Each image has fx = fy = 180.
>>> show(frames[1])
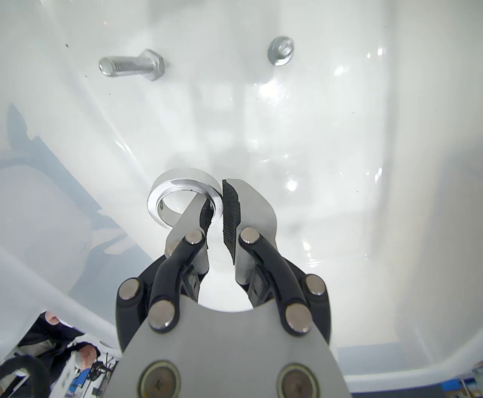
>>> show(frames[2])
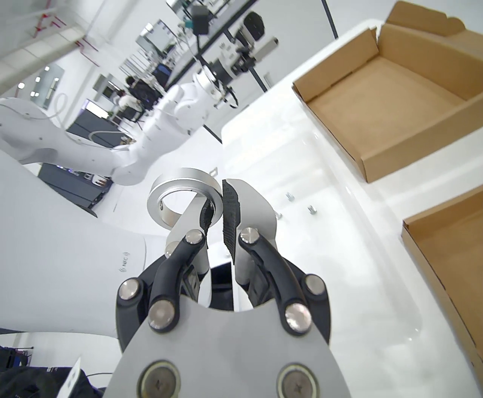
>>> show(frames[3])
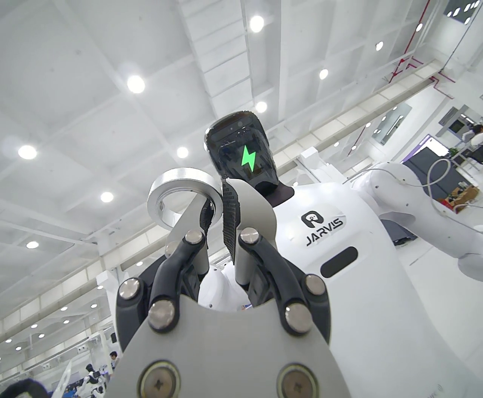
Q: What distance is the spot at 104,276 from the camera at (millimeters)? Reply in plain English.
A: The spot at 104,276 is at a depth of 4108 millimeters.
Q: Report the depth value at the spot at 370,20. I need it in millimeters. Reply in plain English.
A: Relative to the camera, the spot at 370,20 sits at a depth of 2947 millimeters.
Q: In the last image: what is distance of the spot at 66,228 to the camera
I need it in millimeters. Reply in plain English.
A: The spot at 66,228 is at a depth of 3629 millimeters.
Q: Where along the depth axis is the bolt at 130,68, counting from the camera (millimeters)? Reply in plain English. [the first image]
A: The distance between the lens and the bolt at 130,68 is 82 millimeters.
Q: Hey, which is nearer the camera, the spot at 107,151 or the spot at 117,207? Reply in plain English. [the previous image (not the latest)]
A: Of the spot at 117,207 and the spot at 107,151, the one nearer the lens is the spot at 107,151.
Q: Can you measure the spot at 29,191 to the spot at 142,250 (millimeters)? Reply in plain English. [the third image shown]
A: A string stretched from the spot at 29,191 to the spot at 142,250 would measure 2386 millimeters.
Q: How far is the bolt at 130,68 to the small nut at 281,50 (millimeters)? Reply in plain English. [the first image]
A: Going straight from the bolt at 130,68 to the small nut at 281,50 covers 74 millimeters.
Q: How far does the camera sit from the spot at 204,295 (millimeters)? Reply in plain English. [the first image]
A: The estimated depth of the spot at 204,295 from the camera is 265 millimeters.
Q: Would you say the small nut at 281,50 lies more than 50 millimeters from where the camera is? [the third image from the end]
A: yes
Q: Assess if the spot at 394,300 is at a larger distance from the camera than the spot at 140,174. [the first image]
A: yes
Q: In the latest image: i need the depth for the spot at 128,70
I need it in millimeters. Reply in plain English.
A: The z-distance from the camera to the spot at 128,70 is 2266 millimeters.
